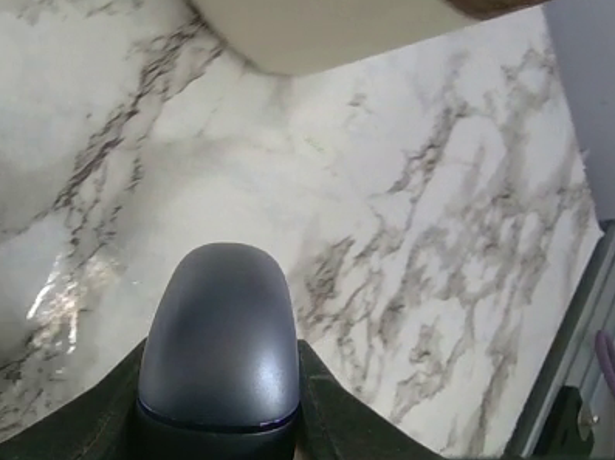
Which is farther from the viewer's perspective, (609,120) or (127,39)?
(609,120)

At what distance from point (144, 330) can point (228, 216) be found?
0.057 m

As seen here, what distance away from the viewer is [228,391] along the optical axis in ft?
0.324

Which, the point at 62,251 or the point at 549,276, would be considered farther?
the point at 549,276

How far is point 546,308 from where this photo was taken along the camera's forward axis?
1.528 ft

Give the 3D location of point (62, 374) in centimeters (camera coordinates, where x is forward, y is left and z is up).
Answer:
(17.9, 7.6, -4.5)

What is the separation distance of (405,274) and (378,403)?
0.225 ft

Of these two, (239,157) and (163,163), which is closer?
(163,163)

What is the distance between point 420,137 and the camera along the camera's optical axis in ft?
1.125

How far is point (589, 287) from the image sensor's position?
0.535 m

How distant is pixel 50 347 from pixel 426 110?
24.7 centimetres

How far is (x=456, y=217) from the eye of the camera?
0.369 m

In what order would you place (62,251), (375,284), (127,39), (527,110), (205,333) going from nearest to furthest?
(205,333) → (62,251) → (127,39) → (375,284) → (527,110)

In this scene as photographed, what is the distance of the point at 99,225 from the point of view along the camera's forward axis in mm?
192

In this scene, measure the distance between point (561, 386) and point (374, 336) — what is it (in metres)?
0.254

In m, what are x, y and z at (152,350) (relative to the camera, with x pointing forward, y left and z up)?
(0.106, 0.028, -0.022)

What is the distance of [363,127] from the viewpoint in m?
0.303

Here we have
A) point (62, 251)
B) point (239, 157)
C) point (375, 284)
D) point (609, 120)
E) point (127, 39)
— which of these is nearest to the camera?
point (62, 251)

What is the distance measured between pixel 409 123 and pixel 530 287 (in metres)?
0.182

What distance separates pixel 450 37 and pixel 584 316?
0.910 ft

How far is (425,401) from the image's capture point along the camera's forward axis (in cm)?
33.6

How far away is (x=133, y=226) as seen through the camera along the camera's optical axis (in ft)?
0.663

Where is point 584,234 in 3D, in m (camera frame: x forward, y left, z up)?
(0.533, -0.232, -0.005)
